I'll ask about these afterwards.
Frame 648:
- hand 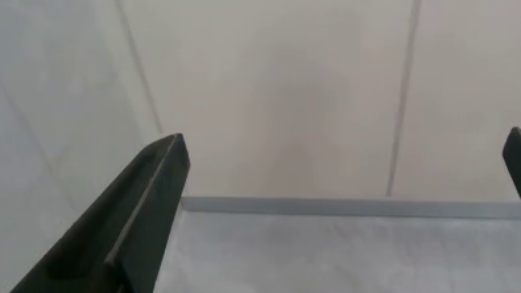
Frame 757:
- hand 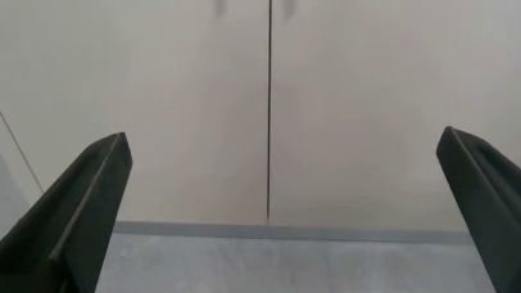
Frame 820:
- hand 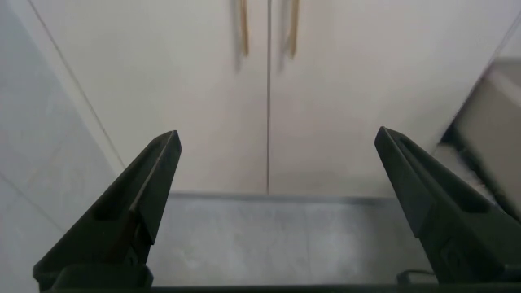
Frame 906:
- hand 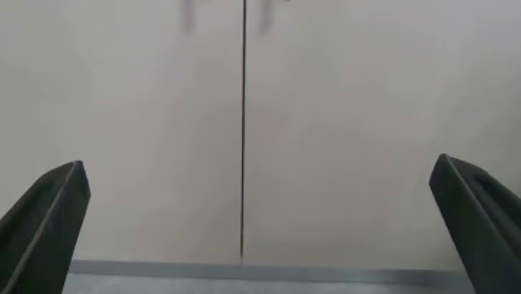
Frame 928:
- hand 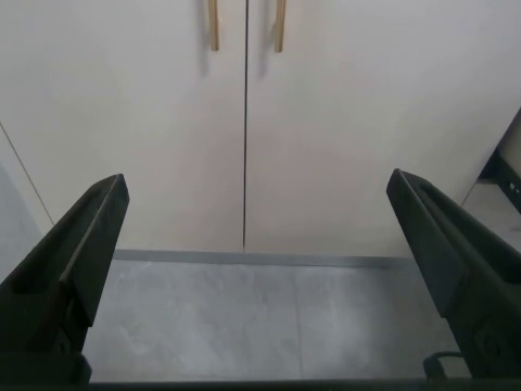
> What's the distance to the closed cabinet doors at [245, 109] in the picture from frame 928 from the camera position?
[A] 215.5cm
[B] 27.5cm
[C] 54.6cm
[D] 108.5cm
C
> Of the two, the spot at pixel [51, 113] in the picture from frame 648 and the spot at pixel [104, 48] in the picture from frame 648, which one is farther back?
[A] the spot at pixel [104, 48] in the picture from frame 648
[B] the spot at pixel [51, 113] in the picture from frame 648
A
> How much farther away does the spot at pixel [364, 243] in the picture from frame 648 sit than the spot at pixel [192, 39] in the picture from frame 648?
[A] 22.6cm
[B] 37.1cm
A
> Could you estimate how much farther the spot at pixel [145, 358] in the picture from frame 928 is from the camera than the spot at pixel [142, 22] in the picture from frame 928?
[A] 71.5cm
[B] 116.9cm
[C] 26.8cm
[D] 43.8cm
C
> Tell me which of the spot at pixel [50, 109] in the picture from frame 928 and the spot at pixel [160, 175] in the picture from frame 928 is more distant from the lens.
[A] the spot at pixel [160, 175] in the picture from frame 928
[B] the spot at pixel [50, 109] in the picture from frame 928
A
